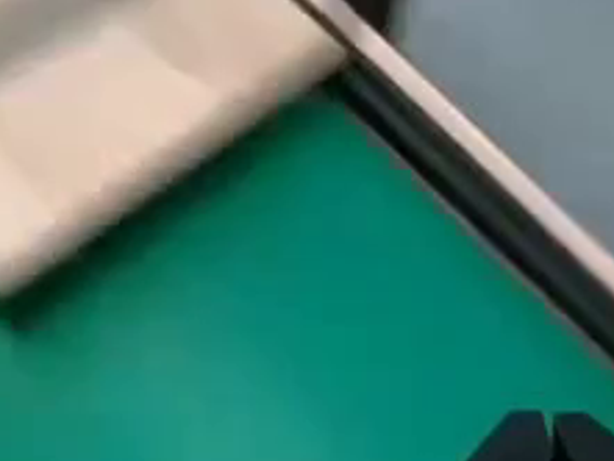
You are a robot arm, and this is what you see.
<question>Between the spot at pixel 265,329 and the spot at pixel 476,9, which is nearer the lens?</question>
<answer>spot at pixel 265,329</answer>
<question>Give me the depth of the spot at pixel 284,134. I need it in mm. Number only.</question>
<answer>483</answer>
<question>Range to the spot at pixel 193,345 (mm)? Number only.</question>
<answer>431</answer>
